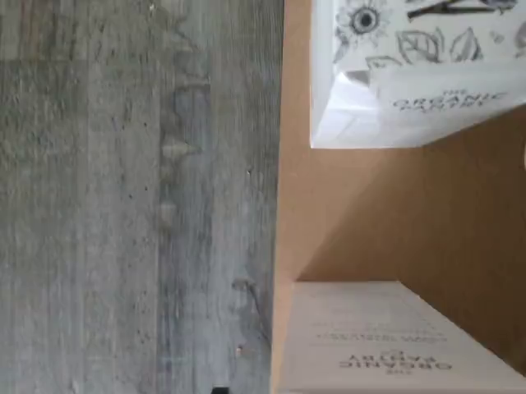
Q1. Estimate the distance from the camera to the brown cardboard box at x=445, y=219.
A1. Approximately 11.7 in.

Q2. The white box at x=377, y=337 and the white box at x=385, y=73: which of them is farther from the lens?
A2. It would be the white box at x=377, y=337.

